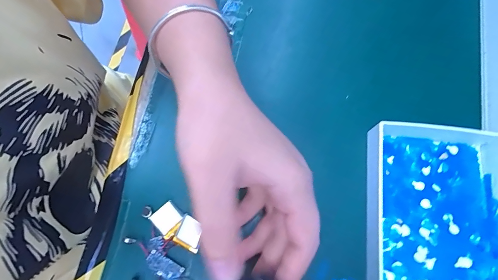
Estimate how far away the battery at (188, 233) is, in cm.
22.2
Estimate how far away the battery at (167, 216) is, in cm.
23.1
